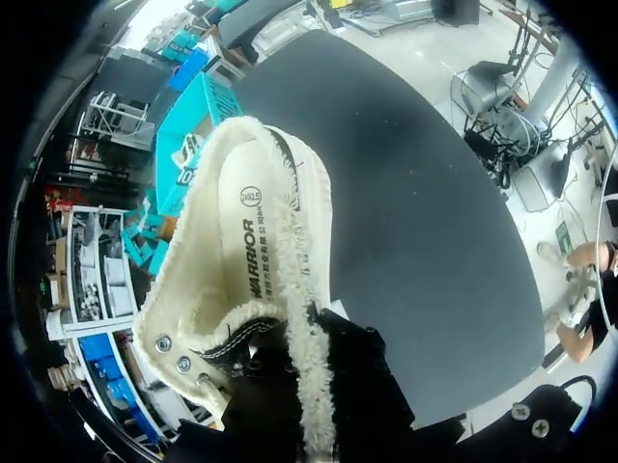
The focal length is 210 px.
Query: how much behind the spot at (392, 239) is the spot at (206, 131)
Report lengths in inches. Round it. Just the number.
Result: 10
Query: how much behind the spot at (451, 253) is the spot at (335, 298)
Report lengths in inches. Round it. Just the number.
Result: 3
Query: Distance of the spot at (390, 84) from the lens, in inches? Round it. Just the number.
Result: 13
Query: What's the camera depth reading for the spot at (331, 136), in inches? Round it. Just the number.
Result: 15
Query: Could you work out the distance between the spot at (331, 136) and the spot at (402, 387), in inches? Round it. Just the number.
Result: 21
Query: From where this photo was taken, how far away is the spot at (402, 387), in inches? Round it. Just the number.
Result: 12
